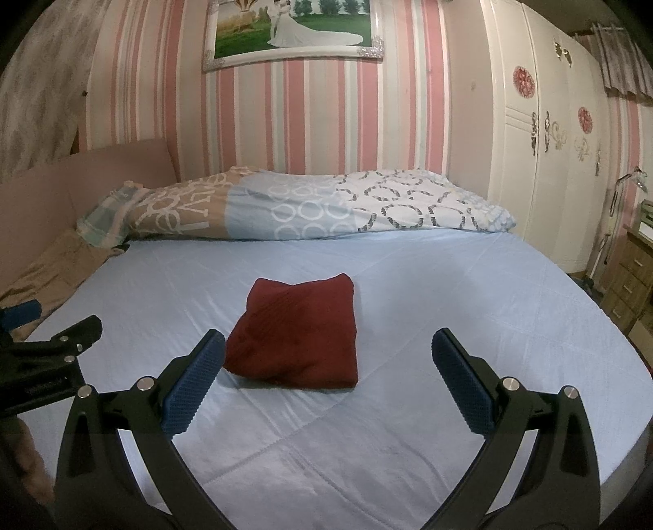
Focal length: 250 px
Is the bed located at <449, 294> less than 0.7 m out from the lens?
Yes
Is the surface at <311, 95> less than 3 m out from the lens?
Yes
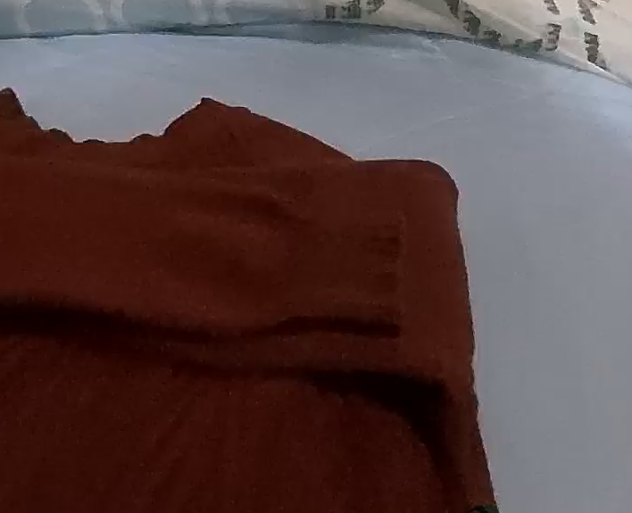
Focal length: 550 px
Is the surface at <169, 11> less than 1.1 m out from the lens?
Yes
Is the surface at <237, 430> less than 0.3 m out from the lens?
Yes
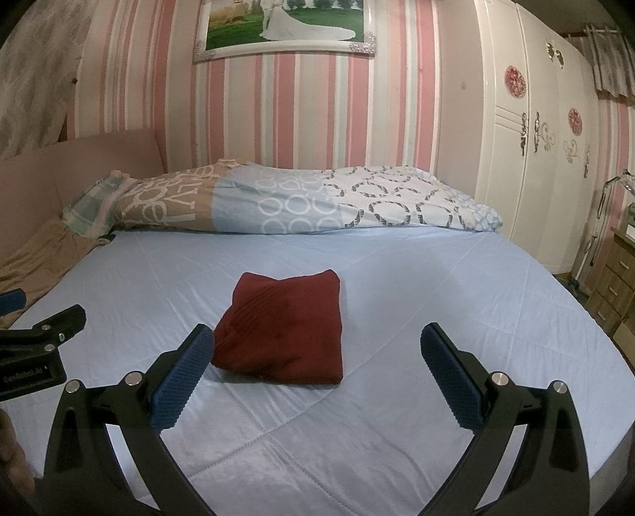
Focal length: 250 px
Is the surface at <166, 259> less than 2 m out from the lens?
Yes
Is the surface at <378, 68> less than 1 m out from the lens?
No
